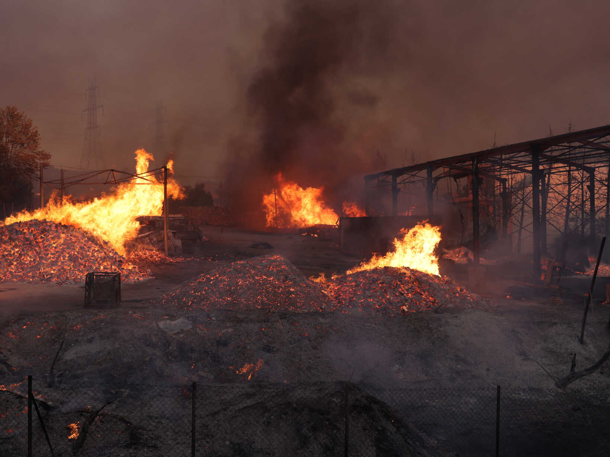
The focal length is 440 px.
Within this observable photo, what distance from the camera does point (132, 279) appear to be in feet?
68.1

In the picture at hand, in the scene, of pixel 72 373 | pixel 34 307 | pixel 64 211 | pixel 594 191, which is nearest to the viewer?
pixel 72 373

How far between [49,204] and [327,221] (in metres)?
23.4

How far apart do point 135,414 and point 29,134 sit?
50.0 m

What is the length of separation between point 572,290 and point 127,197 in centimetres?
2823

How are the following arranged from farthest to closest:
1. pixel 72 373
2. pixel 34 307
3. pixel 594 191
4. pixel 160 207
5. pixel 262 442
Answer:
pixel 160 207 > pixel 594 191 > pixel 34 307 > pixel 72 373 > pixel 262 442

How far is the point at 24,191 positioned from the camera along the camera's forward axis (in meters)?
49.0

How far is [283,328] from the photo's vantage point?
39.0ft

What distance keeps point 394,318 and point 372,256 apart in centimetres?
839

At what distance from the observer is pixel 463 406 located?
9068 mm

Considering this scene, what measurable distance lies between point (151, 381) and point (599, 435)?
9.10 meters

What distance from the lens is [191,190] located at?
236 ft

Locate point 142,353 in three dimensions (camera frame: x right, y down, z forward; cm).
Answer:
(-376, 291, 1063)

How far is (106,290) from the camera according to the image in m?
15.0

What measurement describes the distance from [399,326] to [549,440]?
15.9 ft

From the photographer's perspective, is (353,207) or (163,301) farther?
(353,207)

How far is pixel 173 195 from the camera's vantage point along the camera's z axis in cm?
4921

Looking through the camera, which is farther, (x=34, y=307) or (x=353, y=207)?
(x=353, y=207)

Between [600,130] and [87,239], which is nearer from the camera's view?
[600,130]

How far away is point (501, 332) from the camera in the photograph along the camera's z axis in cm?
1180

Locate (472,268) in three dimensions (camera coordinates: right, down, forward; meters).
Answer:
(7.17, 1.71, 18.52)

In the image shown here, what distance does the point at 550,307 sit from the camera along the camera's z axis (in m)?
14.3

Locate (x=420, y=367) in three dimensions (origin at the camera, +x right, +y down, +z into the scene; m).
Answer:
(2.87, 3.45, 10.86)
